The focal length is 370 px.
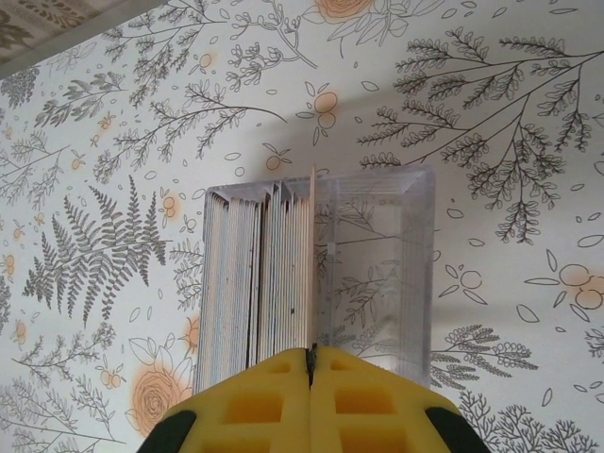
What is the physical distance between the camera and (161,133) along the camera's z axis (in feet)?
0.80

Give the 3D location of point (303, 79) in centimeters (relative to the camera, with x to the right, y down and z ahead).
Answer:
(-0.1, -8.0, 20.2)

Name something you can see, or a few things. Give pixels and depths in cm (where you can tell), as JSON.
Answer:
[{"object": "clear plastic box", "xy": [382, 264]}, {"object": "credit cards", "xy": [253, 274], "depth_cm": 13.1}]

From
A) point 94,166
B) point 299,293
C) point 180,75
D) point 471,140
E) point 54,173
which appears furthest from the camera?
point 54,173

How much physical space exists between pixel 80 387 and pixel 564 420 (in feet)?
0.93

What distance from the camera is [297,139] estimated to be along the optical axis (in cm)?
19.9

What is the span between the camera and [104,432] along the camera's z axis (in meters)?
0.24

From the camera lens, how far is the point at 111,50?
0.907 ft

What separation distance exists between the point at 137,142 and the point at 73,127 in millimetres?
77

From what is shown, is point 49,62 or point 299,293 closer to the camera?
point 299,293

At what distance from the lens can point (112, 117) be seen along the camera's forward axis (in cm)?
26.8

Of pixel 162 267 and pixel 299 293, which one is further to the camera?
pixel 162 267

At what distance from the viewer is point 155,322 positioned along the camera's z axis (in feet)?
0.76

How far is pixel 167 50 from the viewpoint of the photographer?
250mm

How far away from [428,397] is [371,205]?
121 millimetres

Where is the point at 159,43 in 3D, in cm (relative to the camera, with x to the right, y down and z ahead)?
(-10.2, -12.7, 25.4)

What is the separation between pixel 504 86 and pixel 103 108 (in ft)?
0.87

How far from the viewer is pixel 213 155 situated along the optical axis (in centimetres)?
22.3
